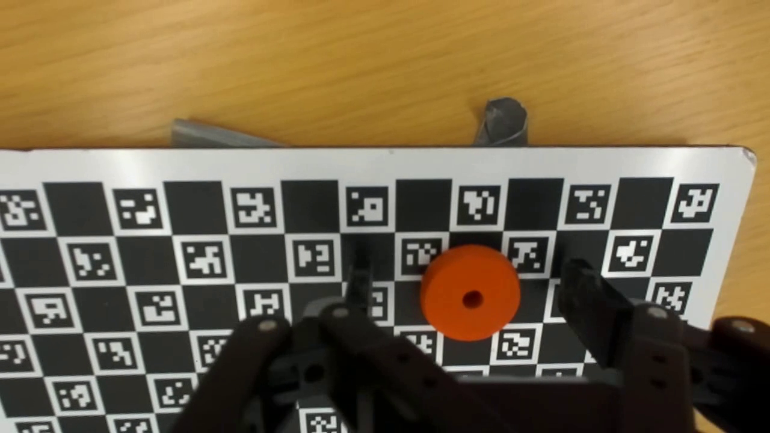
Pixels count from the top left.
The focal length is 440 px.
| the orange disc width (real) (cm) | 3.6 |
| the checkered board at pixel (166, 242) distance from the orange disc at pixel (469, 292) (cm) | 11.2 |
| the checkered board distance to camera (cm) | 16.0 |
